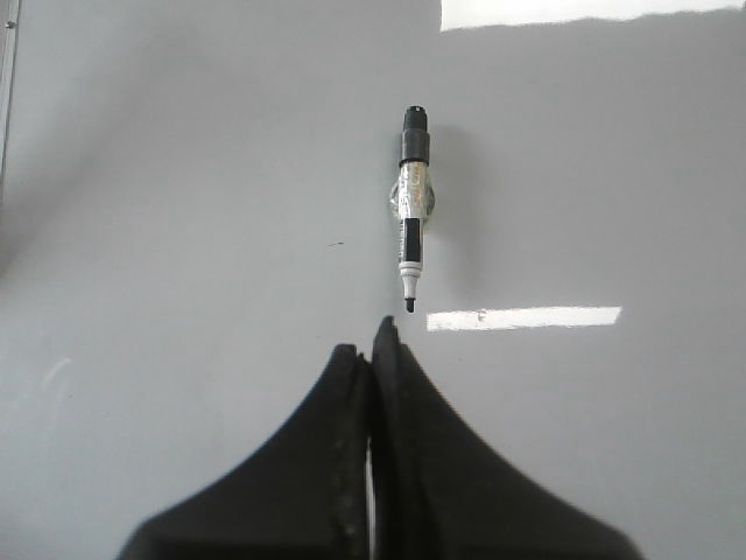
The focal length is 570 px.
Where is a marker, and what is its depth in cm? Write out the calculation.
Pixel: (413, 197)
Edge pixels: (412, 106), (412, 312)
Apparent size = 312 - 106 = 206 px
True size ≈ 13.7 cm
Depth = focal length * true size / apparent size = 570 * 13.7 / 206 = 37.9 cm
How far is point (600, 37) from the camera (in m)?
0.41
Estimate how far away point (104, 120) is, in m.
0.41
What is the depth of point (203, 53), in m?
0.42
